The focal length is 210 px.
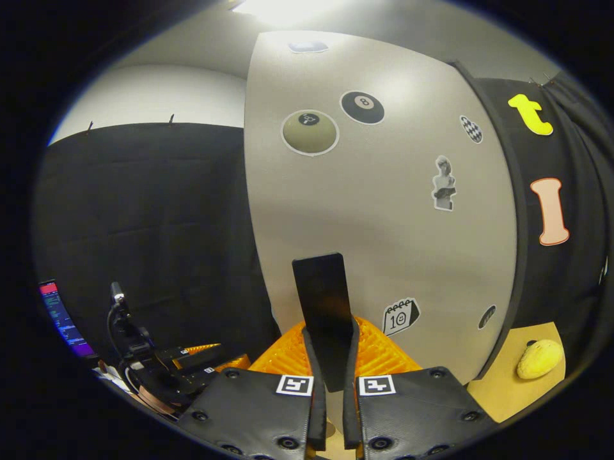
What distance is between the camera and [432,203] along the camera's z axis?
15.0 centimetres

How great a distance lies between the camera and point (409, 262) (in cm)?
14.3

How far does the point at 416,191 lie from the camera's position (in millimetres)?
146

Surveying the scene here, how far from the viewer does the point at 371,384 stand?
4.8 centimetres

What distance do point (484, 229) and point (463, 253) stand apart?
5.3 centimetres

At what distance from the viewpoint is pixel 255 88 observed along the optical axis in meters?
0.130

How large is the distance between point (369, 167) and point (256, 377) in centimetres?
15.5

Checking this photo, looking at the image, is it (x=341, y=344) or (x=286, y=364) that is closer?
(x=286, y=364)

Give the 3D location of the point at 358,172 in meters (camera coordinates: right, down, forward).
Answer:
(0.036, -0.047, 0.136)

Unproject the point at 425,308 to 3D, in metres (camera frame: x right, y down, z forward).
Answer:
(0.103, 0.080, 0.147)

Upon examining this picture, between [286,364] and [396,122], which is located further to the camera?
[396,122]

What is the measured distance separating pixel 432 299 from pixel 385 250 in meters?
0.078

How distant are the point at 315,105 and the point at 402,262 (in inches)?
6.18

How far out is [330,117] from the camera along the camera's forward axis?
135 millimetres

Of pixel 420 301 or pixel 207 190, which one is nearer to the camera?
pixel 420 301

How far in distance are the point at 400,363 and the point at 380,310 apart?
0.076 meters

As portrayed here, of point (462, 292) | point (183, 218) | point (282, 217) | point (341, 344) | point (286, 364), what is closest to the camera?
point (286, 364)

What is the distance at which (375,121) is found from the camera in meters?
0.141

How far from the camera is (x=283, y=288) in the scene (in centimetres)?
12.5

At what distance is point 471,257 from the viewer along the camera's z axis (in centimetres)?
16.1

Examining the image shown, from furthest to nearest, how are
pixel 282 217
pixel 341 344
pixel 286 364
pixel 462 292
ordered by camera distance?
pixel 462 292 → pixel 282 217 → pixel 341 344 → pixel 286 364

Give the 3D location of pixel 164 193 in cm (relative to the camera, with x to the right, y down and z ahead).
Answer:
(-42.1, -12.0, 48.4)
